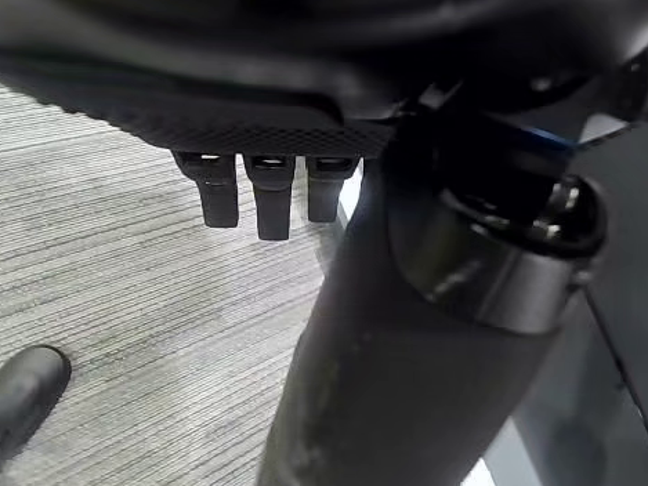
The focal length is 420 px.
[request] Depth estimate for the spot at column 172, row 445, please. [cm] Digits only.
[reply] 55.6
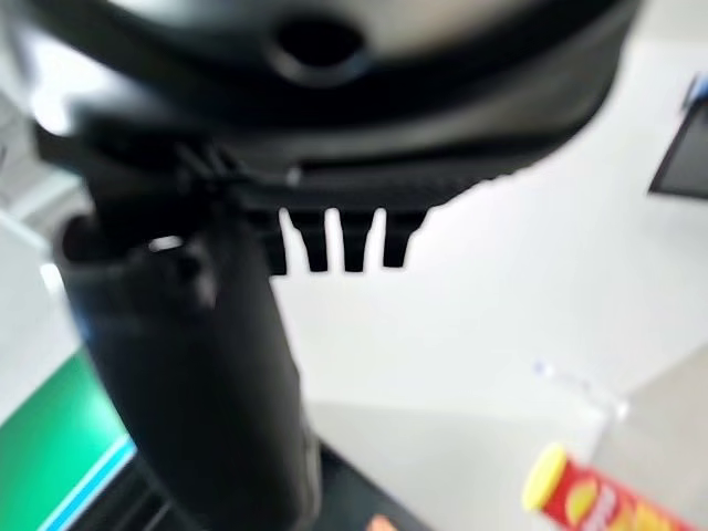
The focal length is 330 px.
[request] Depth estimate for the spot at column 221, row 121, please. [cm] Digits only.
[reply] 4.9
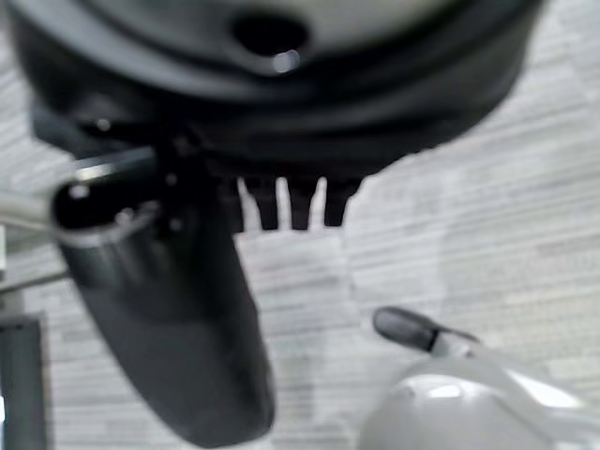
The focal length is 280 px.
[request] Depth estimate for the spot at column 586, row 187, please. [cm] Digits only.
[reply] 51.7
